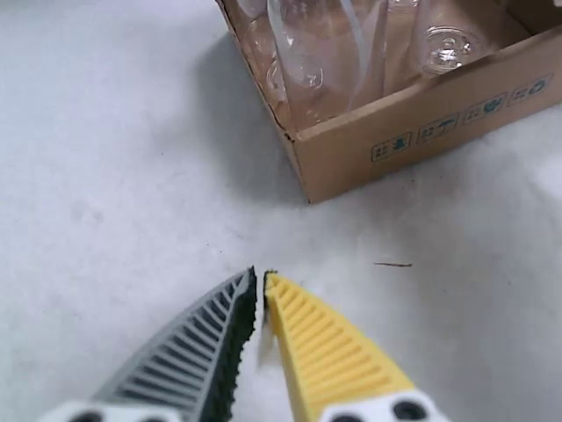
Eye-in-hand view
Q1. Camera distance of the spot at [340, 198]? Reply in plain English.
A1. Seen from the camera, the spot at [340, 198] lies at a depth of 19.5 cm.

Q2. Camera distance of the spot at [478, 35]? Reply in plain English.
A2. Seen from the camera, the spot at [478, 35] lies at a depth of 22.0 cm.

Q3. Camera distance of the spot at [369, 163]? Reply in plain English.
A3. Seen from the camera, the spot at [369, 163] lies at a depth of 18.1 cm.

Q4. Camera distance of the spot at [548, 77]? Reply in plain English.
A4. Seen from the camera, the spot at [548, 77] lies at a depth of 17.2 cm.

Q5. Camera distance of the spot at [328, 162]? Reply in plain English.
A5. Seen from the camera, the spot at [328, 162] lies at a depth of 16.8 cm.

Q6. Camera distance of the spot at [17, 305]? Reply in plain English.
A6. Seen from the camera, the spot at [17, 305] lies at a depth of 19.8 cm.

